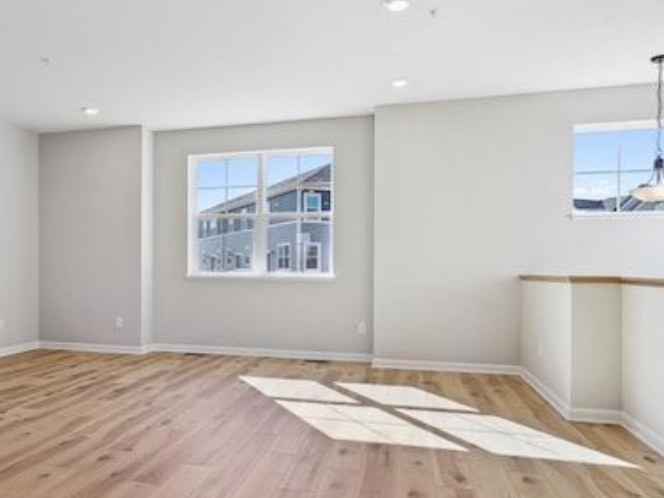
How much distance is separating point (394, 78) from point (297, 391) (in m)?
2.73

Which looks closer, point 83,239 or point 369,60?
point 369,60

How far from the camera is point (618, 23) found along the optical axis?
3.87m

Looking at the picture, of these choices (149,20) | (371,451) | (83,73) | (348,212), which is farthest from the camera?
(348,212)

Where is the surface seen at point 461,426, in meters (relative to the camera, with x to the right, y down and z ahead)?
(0.78, 1.10, 3.41)

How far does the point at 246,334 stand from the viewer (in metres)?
5.91

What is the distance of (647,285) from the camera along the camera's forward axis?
131 inches

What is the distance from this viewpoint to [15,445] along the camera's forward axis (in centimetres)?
260

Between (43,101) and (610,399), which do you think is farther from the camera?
(43,101)

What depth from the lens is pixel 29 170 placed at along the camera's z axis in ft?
19.3

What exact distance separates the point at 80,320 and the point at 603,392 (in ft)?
16.9

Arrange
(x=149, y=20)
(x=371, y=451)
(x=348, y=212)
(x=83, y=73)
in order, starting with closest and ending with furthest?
(x=371, y=451) → (x=149, y=20) → (x=83, y=73) → (x=348, y=212)

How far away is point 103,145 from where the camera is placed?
5.93m

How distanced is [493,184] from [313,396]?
273 centimetres

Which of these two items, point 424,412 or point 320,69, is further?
point 320,69

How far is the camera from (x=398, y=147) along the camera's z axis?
18.1ft

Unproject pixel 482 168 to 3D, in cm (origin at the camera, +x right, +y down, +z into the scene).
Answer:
(139, -75, 539)

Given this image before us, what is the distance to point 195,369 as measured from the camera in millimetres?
4903

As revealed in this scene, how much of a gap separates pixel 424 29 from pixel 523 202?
2.19 meters

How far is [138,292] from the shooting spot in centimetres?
578

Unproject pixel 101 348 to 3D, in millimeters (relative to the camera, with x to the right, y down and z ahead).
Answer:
(-2660, 1150, 5792)

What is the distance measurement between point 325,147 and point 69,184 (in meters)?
3.02

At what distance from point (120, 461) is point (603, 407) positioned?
118 inches
